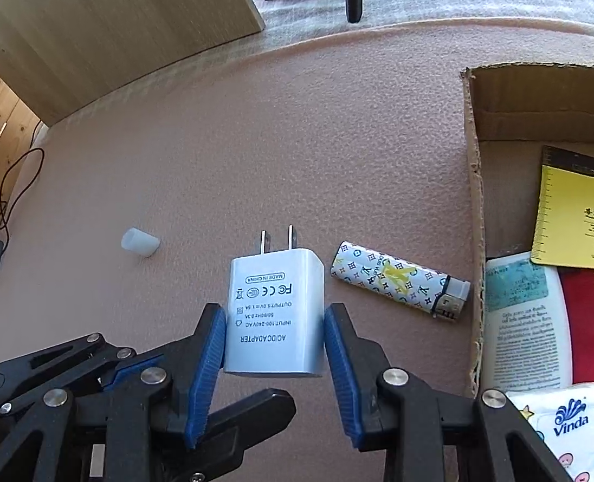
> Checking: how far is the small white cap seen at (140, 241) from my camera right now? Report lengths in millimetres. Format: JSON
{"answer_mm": 261}
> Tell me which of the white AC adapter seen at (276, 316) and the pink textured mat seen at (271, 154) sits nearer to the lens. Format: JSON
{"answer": "white AC adapter"}
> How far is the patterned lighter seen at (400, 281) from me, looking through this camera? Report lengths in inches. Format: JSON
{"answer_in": 7.1}
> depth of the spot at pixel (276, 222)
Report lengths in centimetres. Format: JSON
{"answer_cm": 23.7}
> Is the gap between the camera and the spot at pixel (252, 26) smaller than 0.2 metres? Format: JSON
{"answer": false}
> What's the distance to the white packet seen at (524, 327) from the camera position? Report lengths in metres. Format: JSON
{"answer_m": 0.120}
